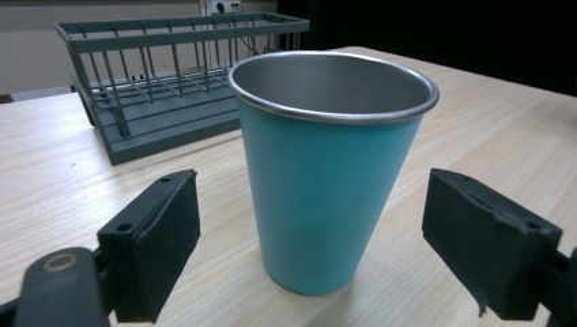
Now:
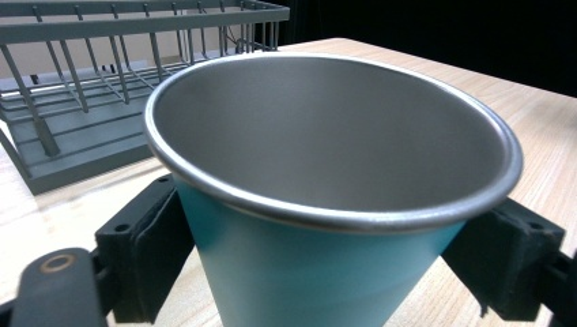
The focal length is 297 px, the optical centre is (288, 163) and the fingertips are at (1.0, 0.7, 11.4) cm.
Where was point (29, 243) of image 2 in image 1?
[109, 198]
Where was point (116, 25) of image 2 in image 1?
[175, 36]
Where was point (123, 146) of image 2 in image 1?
[174, 132]
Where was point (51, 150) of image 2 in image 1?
[124, 132]
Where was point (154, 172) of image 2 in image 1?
[196, 153]
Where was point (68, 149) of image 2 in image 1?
[136, 132]
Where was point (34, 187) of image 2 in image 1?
[113, 159]
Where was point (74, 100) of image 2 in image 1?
[140, 94]
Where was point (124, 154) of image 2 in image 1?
[175, 138]
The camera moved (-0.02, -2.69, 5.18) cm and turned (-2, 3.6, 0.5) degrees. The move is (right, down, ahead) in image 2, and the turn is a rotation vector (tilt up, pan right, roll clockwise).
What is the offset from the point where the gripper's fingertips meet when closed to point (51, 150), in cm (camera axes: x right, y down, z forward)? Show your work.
Same point in image 1: (124, 132)
Lens distortion: small
Corrected for the turn = (124, 132) rotated by (2, -3.6, -0.5) degrees = (98, 122)
Parallax in x = 98 − 51 = 47 px
Pixels from centre = 98 − 288 = -190 px
Depth = (focal length × move right − pixels from centre × move ahead) / parallax = (297 × (-0.02) − (-190) × 5.18) / 47 = (-5.94 − (-984.2)) / 47 = 978.26 / 47 = 20.8 cm
Right of the camera ≈ -16.9 cm
Down from the camera ≈ -0.9 cm
From the fingertips = (right, down, depth) − fingertips = (-16.9, -0.9, 20.8) − (1.0, 0.7, 11.4) = (-17.9, -1.6, 9.4) cm
Between the fingers? no
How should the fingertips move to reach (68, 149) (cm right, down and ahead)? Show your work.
Same point in image 1: (136, 132)
Lens distortion: small
Corrected for the turn = (136, 132) rotated by (2, -3.6, -0.5) degrees = (111, 122)
Parallax in x = 111 − 68 = 43 px
Pixels from centre = 111 − 288 = -177 px
Depth = (focal length × move right − pixels from centre × move ahead) / parallax = (297 × (-0.02) − (-177) × 5.18) / 43 = (-5.94 − (-916.86)) / 43 = 910.92 / 43 = 21.2 cm
Right of the camera ≈ -15.9 cm
Down from the camera ≈ -1.1 cm
From the fingertips = (right, down, depth) − fingertips = (-15.9, -1.1, 21.2) − (1.0, 0.7, 11.4) = (-16.9, -1.8, 9.8) cm
Between the fingers? no
